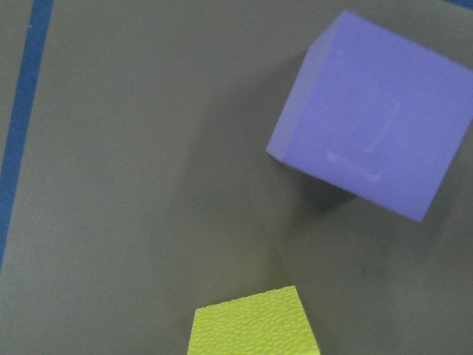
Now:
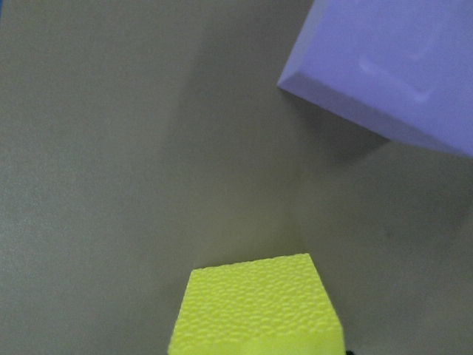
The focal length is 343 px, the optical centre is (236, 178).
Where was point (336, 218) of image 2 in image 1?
[319, 257]
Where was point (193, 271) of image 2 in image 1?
[197, 310]
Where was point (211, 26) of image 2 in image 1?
[210, 103]
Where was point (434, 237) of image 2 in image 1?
[401, 271]
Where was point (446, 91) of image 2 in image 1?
[392, 173]
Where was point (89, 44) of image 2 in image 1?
[108, 118]
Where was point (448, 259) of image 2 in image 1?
[415, 290]
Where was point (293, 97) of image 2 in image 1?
[279, 159]
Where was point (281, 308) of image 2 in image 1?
[275, 339]
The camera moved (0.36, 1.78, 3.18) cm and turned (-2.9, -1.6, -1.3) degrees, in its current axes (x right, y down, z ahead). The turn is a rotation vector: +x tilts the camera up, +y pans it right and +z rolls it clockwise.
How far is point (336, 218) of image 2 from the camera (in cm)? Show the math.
In image 1: (319, 257)
Lens distortion: small
Corrected for the turn = (319, 257) rotated by (2.9, 1.6, 1.3) degrees = (327, 241)
Disparity in y = 241 - 218 = 23 px
Pixels from centre = 241 - 178 = 63 px
Depth = (focal length * move down - pixels from centre * move ahead) / disparity = (343 * 1.78 - 63 * 3.18) / 23 = (610.54 - 200.34) / 23 = 410.2 / 23 = 17.8 cm
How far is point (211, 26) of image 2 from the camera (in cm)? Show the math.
In image 1: (210, 103)
Lens distortion: small
Corrected for the turn = (210, 103) rotated by (2.9, 1.6, 1.3) degrees = (221, 84)
Disparity in y = 84 - 26 = 58 px
Pixels from centre = 84 - 178 = -94 px
Depth = (focal length * move down - pixels from centre * move ahead) / disparity = (343 * 1.78 - (-94) * 3.18) / 58 = (610.54 - (-298.92)) / 58 = 909.46 / 58 = 15.7 cm
